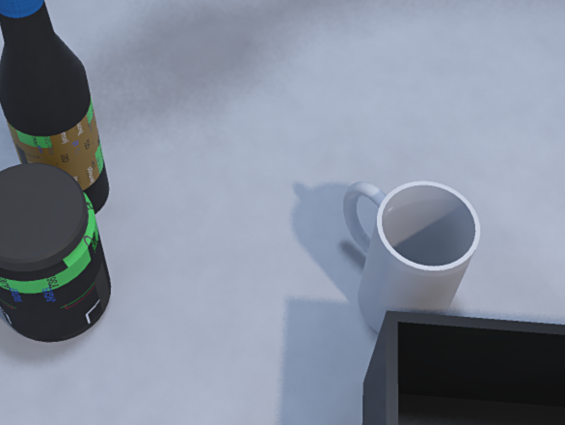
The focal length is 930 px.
Tell me whether the mug at (419, 238) is closer to the camera than the bottle at (44, 84). Return a boolean. -> False
From where the camera sits, does the point at (459, 169) lie nearer than the point at (45, 280)? Return a boolean. -> False
How far does the camera sit from the point at (399, 404)? Measure in cm. Tell me briefly. -> About 65.4 cm from the camera.
Estimate depth: the jar at (40, 251). Measure in cm. Tell me briefly. -> Approximately 57.0 cm.
What's the 3D distance the jar at (40, 251) to the mug at (419, 238)? Measure in cm. Tell me briefly. -> roughly 27.1 cm
Find the distance between the point at (183, 63) and the camera. Measure in cm. Tell me briefly. -> Looks like 80.7 cm.
which of the point at (305, 298) and the point at (10, 294) does the camera see from farther away
Tell me briefly. -> I think the point at (305, 298).
